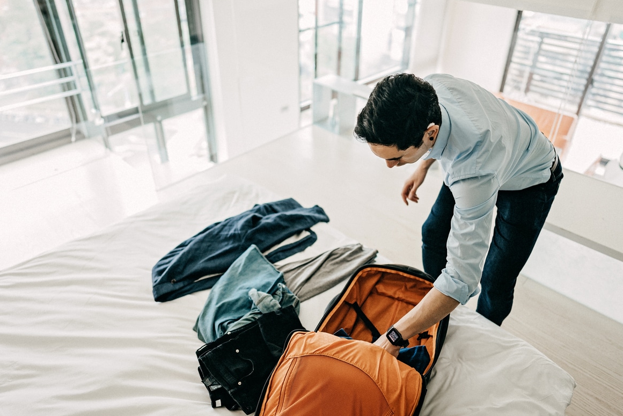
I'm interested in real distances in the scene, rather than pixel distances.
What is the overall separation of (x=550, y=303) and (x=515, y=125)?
1.19m

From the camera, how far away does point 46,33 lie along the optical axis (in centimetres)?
297

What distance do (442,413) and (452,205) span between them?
2.19ft

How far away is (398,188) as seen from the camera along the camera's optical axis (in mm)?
2729

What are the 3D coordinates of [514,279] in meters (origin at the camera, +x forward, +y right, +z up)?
(1.45, 0.68, -0.24)

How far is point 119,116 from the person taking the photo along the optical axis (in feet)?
11.2

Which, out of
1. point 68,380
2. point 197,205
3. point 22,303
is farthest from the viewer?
point 197,205

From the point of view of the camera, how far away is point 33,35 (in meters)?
2.95

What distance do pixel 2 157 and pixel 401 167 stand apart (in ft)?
9.05

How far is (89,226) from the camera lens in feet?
8.36

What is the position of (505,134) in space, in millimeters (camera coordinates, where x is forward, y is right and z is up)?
(1072, 479, 180)

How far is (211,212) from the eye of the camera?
1.90m

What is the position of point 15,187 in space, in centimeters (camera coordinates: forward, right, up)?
(289, -199, 14)

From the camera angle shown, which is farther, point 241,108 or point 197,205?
point 241,108

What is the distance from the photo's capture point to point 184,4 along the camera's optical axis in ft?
8.87

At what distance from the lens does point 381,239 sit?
7.58 feet

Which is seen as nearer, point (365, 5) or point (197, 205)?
point (197, 205)

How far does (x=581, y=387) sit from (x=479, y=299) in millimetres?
512

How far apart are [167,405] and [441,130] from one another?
3.28 ft

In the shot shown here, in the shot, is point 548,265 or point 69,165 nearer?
point 548,265

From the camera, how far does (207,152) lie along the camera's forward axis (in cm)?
313

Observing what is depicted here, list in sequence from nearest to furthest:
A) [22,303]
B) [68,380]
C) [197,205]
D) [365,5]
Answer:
[68,380] → [22,303] → [197,205] → [365,5]

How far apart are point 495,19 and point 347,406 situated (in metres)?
4.35
